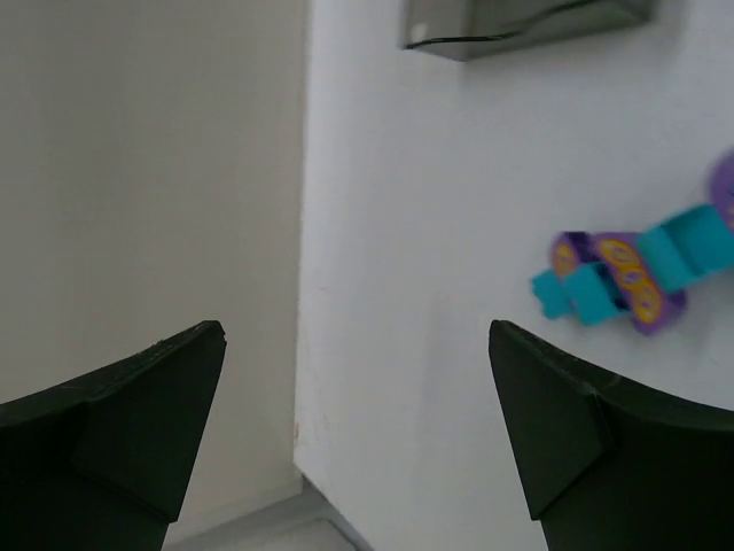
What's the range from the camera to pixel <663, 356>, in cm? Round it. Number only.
27

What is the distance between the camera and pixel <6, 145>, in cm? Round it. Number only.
41

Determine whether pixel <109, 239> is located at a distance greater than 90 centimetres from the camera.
nope

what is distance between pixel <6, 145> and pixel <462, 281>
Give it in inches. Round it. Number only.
17

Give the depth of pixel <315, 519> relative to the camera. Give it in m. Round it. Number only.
0.70

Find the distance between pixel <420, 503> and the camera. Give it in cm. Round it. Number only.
46

